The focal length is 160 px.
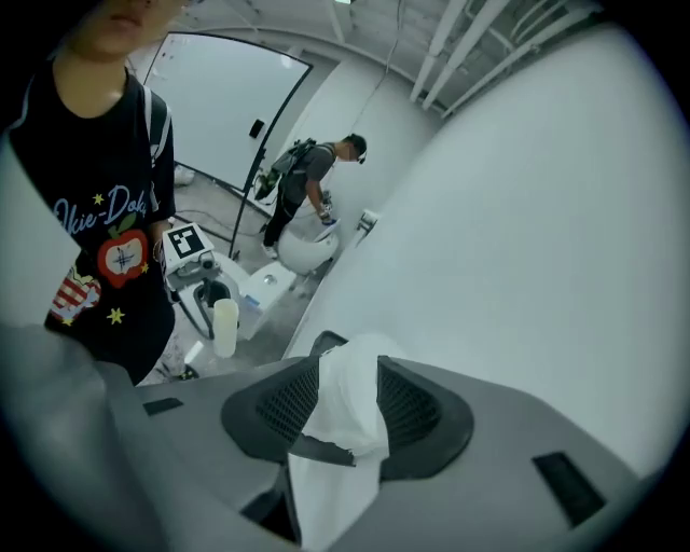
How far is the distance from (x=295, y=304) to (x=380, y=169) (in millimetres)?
1904

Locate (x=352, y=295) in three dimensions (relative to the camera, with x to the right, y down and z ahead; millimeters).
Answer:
(25, 74, 588)

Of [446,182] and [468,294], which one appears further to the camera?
[446,182]

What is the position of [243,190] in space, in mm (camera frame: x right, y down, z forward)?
(-800, -671, 1068)

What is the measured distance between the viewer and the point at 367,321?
0.36 metres

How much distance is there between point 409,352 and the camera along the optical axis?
0.20 m

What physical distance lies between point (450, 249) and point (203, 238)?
1.483 ft

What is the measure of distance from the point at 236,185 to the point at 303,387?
59.96 inches

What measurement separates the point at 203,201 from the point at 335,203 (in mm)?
2465

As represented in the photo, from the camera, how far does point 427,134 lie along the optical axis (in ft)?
4.89

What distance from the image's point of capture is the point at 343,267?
1.20 m

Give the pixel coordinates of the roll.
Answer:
(352,404)

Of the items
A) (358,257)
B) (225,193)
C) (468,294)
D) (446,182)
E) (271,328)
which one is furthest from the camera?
(225,193)

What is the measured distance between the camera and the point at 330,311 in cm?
73.7

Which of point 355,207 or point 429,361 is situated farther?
point 355,207

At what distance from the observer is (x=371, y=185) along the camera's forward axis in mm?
1928

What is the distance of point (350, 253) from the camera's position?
1.30 m

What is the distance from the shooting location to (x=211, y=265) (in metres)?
0.24

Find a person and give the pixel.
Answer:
(307,183)

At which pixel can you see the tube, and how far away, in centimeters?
(224, 325), 19.4 centimeters
